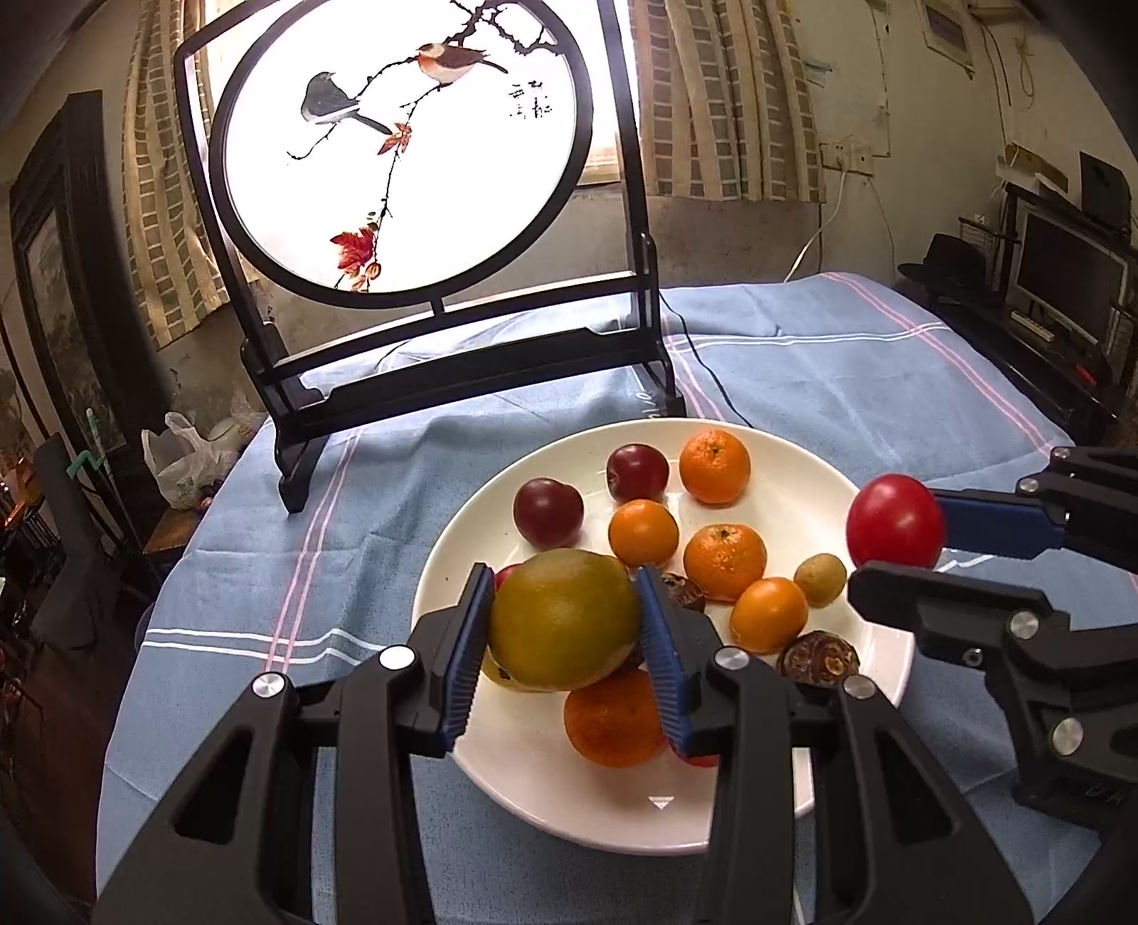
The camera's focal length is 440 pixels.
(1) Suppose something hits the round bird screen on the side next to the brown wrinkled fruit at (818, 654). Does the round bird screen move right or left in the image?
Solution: Left.
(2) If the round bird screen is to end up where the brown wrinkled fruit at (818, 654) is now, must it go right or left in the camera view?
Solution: Right.
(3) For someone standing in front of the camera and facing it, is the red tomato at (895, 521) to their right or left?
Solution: Left.
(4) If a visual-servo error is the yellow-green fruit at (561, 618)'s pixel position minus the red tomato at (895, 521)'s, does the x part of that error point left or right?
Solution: Left.
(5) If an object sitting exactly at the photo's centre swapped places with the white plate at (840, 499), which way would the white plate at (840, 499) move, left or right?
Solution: Left.
